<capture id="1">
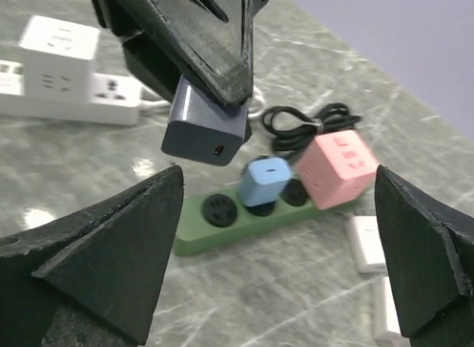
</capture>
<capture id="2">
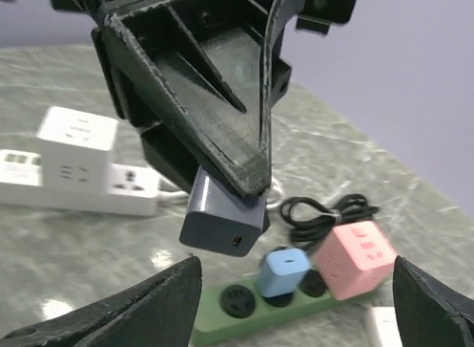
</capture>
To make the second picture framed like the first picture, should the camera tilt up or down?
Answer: down
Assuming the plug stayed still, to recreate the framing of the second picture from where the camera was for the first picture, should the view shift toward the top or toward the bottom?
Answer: toward the top
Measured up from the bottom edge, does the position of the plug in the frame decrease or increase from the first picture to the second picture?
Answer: decrease
